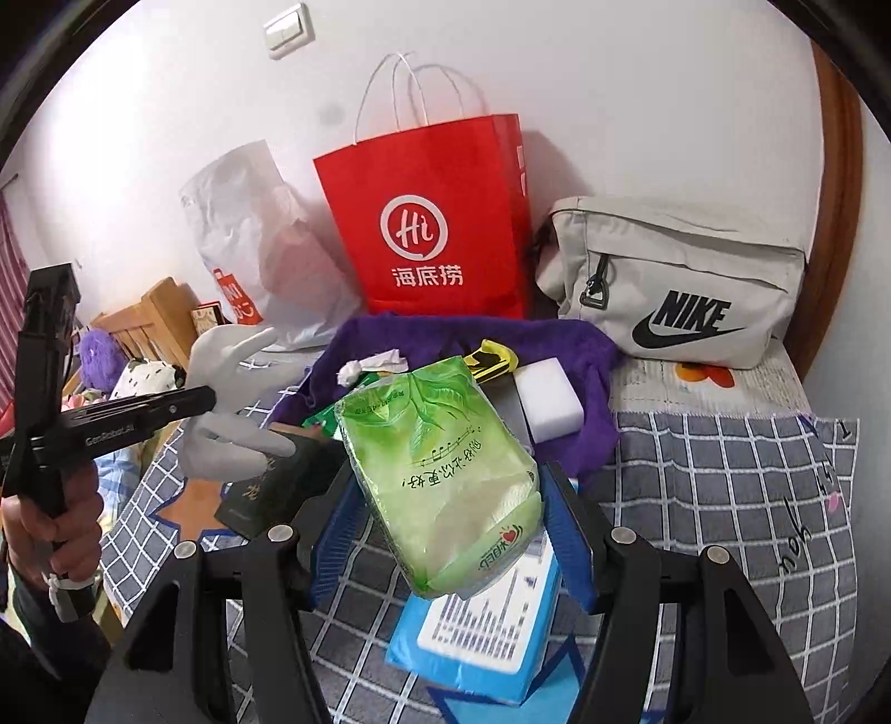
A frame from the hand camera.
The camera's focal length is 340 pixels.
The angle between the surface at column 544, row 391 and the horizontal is 8°.
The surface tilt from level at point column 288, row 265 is 82°.
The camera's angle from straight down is 50°.
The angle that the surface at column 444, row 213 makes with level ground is 88°.
